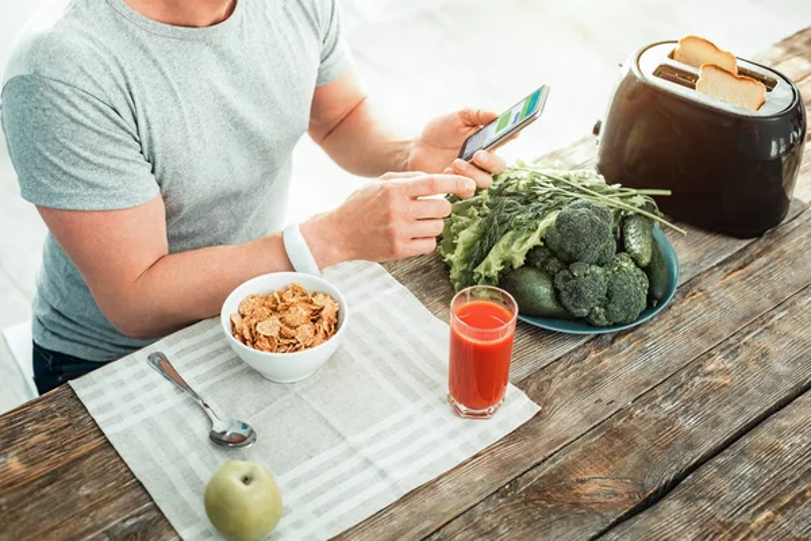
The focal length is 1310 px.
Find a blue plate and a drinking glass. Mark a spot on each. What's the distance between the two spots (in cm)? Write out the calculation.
Blue plate: pixel (614, 327), depth ≈ 141.0 cm
Drinking glass: pixel (480, 349), depth ≈ 126.6 cm
Gap across the image ≈ 15.3 cm
Depth gap = 141.0 - 126.6 = 14.4 cm
Straight-line distance = √(gap across the image² + depth gap²) = √(15.3² + 14.4²) = 21.0 cm
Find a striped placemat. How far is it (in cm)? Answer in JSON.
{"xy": [302, 421], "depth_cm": 130.4}
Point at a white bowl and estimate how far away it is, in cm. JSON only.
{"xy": [284, 360], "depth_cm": 129.9}
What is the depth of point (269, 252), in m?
1.432
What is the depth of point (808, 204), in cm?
163.8
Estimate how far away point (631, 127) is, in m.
1.601
